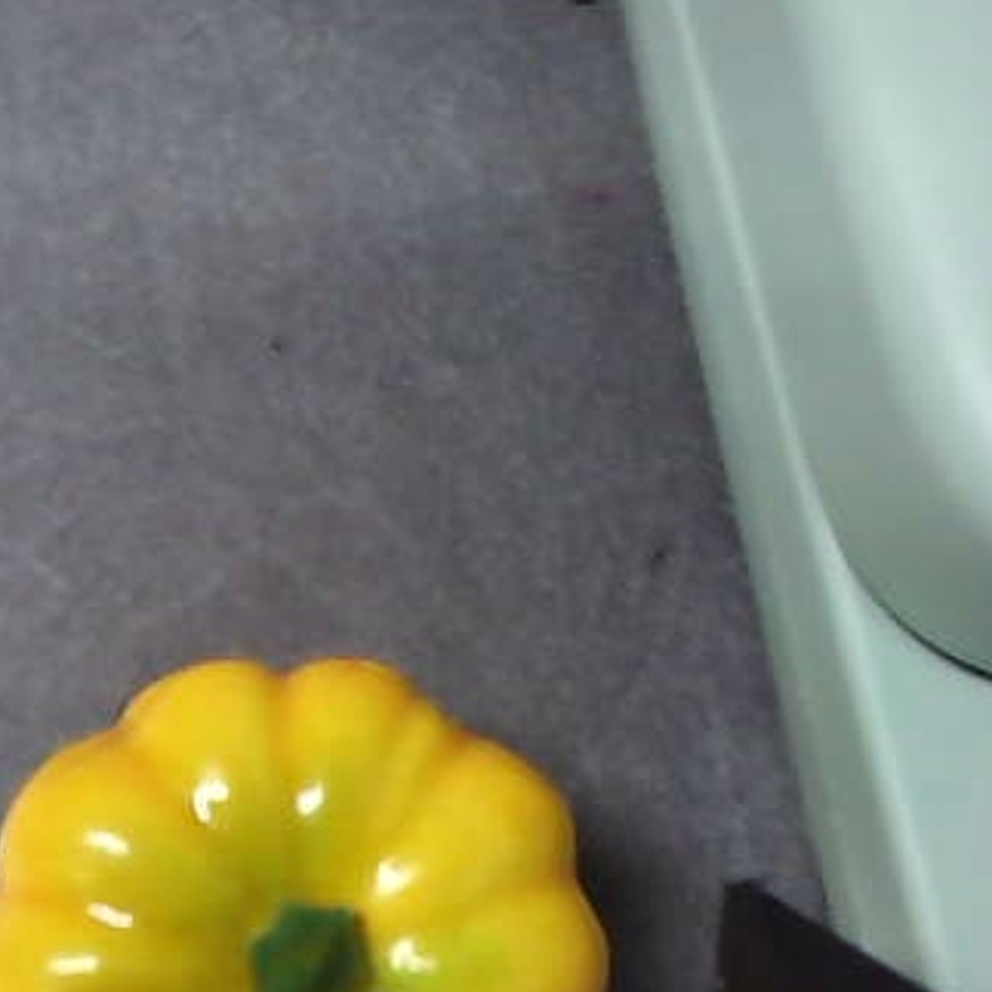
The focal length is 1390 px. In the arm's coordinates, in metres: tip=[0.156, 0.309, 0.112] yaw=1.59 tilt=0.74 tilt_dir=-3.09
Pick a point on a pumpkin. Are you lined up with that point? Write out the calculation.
Pumpkin: pixel (288, 987)
Spot straight below the gripper: (318, 974)
Error right in the image ≈ -0.004 m
Error up in the image ≈ -0.002 m
Image right, in the arm's axes = (cos(yaw), sin(yaw)) = (cos(1.59), sin(1.59)) = (-0.019, 1.000)
Image up, in the arm's axes = (-sin(yaw), cos(yaw)) = (-1.000, -0.019)
Move = error right * image right + error up * image up = -0.004 * (-0.019, 1.000) + (-0.002) * (-1.000, -0.019) = (0.002, -0.004) m
Target = tip + move = (0.156, 0.309) + (0.002, -0.004) = (0.158, 0.305) m
Distance to move = sqrt(0.002^2 + (-0.004)^2) = 0.004 m
Lined up (within 0.02 m)? 0.004 < 0.02, so yes
